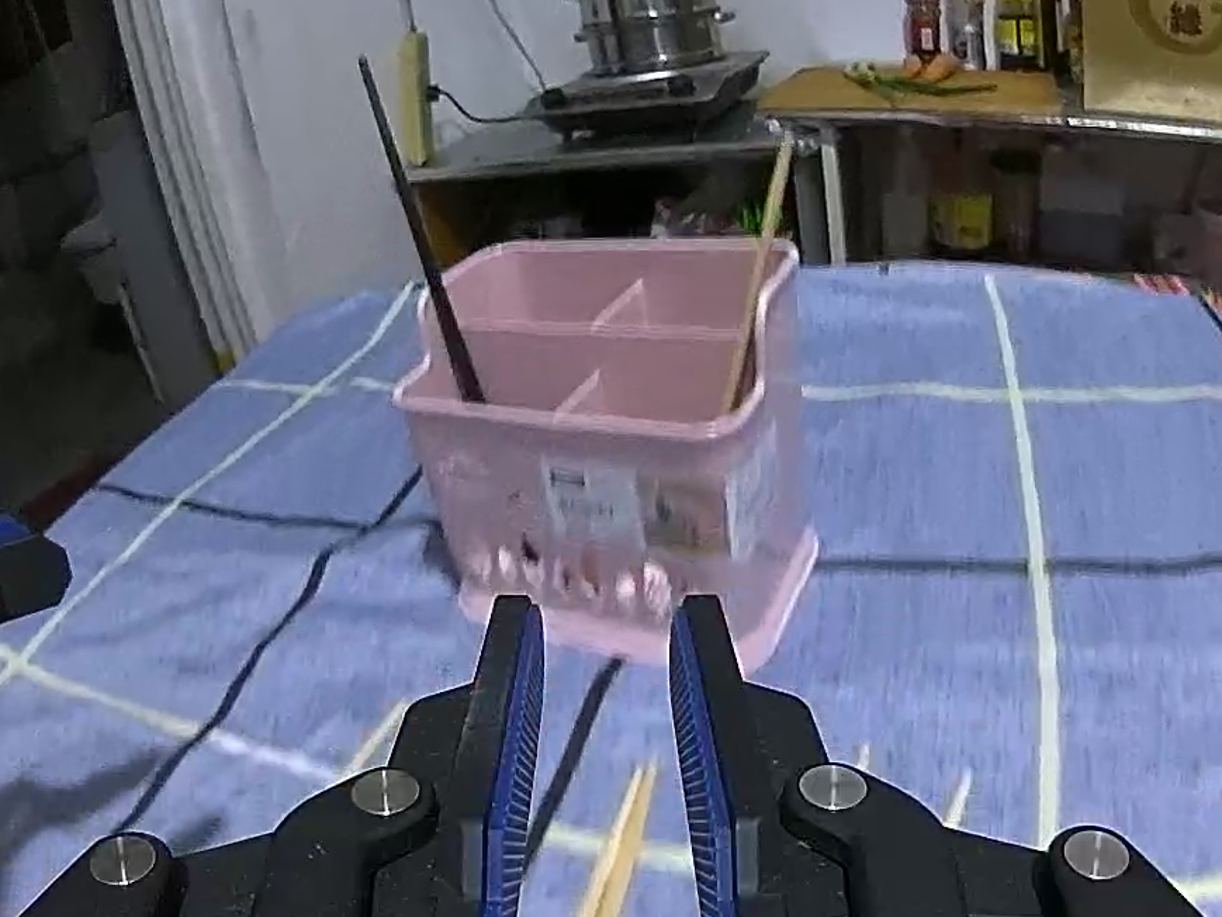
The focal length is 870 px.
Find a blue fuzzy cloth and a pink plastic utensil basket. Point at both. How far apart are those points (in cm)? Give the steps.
Blue fuzzy cloth: at (1084, 595), depth ≈ 30.8 cm
Pink plastic utensil basket: at (601, 487), depth ≈ 30.6 cm
Offset in the image plane ≈ 20.4 cm
Depth offset = 30.8 - 30.6 = 0.2 cm
Straight-line distance = sqrt(offset in the image plane^2 + depth offset^2) = sqrt(20.4^2 + 0.2^2) = 20.4 cm
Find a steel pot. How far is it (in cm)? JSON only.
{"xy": [647, 11], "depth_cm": 130.8}
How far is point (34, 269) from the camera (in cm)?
299.9
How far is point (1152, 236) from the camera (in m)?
1.264
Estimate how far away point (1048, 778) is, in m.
0.241
